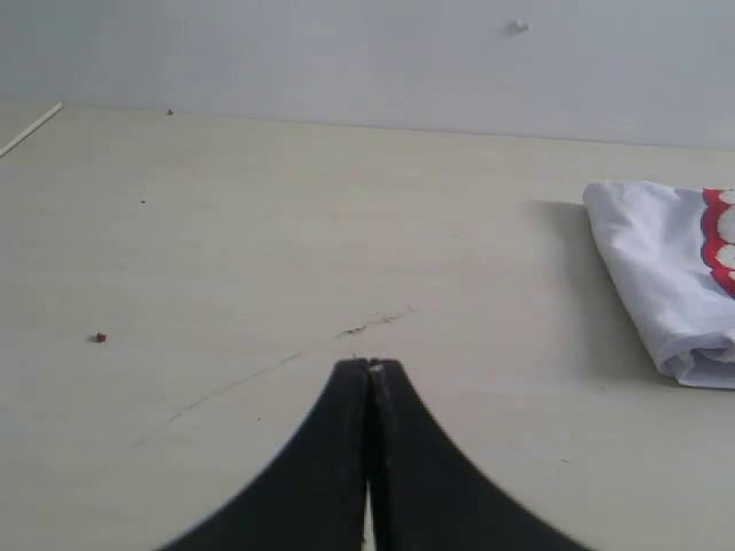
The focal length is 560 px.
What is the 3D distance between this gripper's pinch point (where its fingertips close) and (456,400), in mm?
235

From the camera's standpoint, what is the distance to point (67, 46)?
634mm

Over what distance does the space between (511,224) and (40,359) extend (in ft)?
1.247

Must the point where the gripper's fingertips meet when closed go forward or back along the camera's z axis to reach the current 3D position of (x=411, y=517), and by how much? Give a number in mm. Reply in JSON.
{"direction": "back", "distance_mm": 55}

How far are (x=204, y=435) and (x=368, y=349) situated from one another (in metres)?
0.113

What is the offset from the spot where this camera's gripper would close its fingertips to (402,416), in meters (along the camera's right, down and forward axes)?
(0.004, -0.005, -0.029)

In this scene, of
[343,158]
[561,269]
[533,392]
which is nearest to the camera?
[533,392]

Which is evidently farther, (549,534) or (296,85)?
(296,85)

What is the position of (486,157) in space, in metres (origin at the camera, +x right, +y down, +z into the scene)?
(0.134, -0.102, 0.627)

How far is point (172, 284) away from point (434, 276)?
19.7 centimetres

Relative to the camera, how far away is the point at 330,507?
0.217 feet

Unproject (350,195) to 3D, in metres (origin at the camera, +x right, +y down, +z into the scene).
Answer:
(-0.014, -0.052, 0.539)

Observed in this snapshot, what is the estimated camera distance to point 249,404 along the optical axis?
32.9 cm

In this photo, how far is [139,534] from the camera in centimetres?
26.6

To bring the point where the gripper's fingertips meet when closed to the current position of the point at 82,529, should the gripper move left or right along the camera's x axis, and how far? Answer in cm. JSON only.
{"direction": "left", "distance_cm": 13.4}

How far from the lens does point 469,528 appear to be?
62 mm

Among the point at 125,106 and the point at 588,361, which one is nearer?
the point at 588,361

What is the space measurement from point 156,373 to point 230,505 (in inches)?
11.89

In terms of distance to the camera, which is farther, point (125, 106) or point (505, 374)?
point (125, 106)

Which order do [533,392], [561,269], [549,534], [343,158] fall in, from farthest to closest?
[343,158]
[561,269]
[533,392]
[549,534]

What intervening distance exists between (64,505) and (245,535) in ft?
0.879

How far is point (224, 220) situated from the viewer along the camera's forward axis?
19.29 inches

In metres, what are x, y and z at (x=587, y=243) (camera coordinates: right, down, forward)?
(0.193, -0.005, 0.493)

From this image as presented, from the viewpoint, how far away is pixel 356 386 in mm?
101

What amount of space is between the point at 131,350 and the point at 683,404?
0.343 m

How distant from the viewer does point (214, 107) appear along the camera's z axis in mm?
674

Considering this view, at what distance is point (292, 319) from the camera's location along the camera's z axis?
391mm
